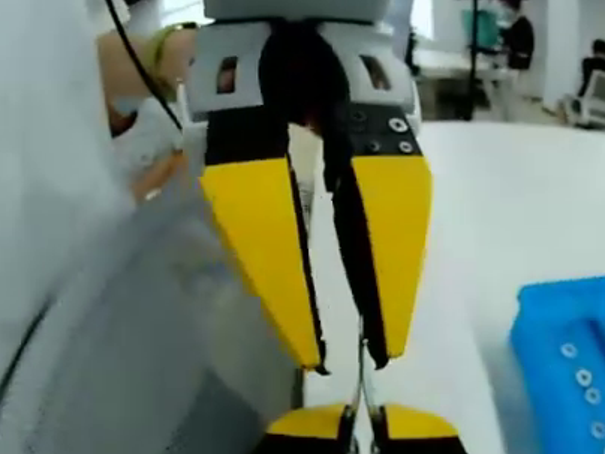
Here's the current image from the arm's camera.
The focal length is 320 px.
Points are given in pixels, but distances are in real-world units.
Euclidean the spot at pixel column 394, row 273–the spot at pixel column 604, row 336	28.1 centimetres.
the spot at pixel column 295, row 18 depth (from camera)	11.4 centimetres.
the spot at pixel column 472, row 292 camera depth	27.0 centimetres.
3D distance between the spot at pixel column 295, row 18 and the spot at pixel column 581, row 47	388.0 centimetres.
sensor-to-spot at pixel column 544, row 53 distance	265.9 centimetres.
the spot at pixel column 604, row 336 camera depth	17.6 centimetres.
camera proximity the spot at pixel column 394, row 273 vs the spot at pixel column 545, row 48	The spot at pixel column 394, row 273.
